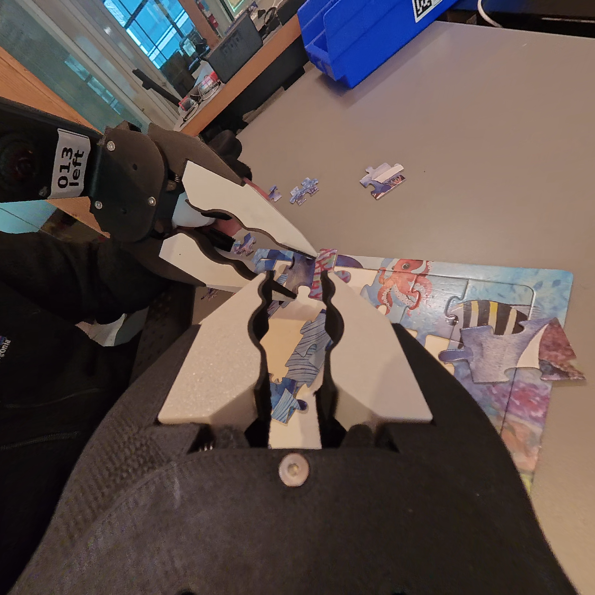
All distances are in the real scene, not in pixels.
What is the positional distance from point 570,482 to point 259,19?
3.340 feet

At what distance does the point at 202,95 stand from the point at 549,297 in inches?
34.72

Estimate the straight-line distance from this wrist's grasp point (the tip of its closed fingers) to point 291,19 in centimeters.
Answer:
70.1

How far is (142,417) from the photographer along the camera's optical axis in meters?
0.062

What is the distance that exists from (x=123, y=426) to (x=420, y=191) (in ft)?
0.901

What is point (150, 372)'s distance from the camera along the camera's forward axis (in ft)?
0.242

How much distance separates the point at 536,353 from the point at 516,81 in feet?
0.877

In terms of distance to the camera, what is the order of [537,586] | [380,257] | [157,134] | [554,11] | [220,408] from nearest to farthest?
1. [537,586]
2. [220,408]
3. [157,134]
4. [380,257]
5. [554,11]

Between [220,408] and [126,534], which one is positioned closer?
[126,534]

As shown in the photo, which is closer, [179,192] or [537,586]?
[537,586]

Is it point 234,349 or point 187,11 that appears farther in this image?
point 187,11

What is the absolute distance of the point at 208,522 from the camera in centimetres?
4.3

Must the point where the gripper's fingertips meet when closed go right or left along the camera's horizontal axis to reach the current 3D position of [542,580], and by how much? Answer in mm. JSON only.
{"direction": "right", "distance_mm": 39}

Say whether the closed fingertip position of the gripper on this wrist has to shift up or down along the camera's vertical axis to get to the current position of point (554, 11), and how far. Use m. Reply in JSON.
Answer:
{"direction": "up", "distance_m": 0.276}

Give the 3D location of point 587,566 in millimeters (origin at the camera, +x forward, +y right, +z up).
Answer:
(101, 117, -108)

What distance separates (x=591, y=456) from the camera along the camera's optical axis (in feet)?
0.370

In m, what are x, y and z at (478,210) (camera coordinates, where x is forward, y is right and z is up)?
(0.198, 0.144, 0.069)

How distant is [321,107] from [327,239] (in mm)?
339

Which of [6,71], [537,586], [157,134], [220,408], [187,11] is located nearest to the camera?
[537,586]

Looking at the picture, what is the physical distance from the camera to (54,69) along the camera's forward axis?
3058 mm

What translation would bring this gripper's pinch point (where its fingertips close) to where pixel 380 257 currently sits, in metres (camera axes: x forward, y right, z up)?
(0.077, 0.075, 0.021)

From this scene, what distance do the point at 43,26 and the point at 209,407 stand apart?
5176 millimetres

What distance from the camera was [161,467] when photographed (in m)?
0.053

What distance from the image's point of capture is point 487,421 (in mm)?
62

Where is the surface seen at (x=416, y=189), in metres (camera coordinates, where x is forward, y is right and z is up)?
(0.244, 0.116, 0.106)

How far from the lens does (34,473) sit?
218 millimetres

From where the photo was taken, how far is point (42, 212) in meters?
1.900
